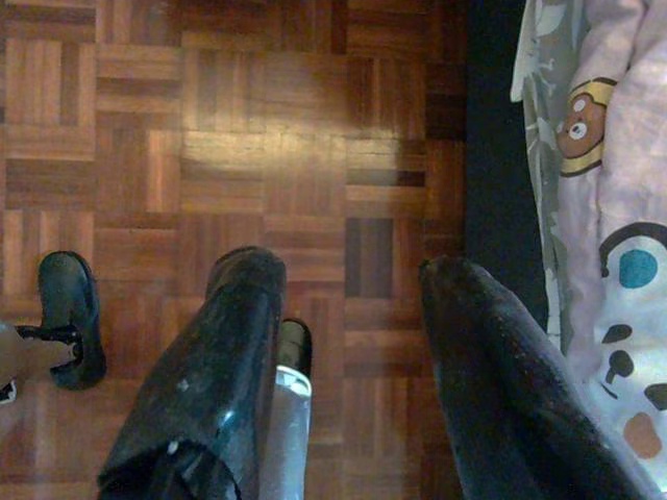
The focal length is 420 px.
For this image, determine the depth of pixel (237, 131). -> roughly 25 inches
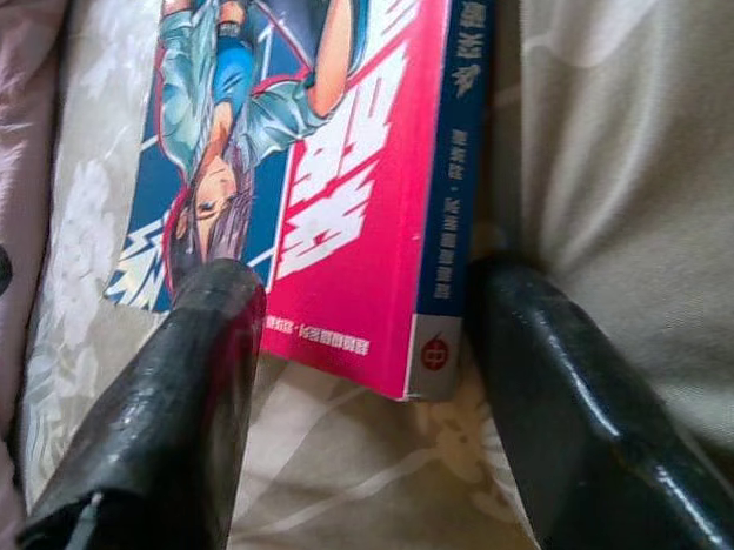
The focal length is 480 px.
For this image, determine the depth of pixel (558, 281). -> roughly 3 inches
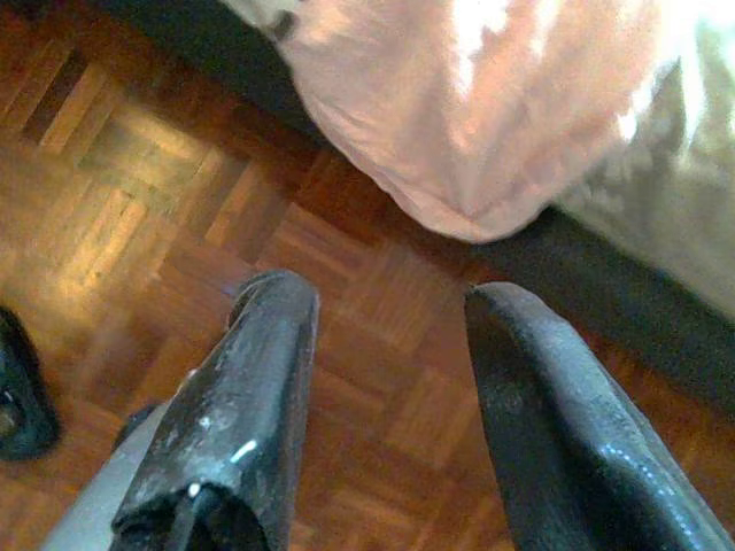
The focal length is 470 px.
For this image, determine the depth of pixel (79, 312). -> roughly 24 inches
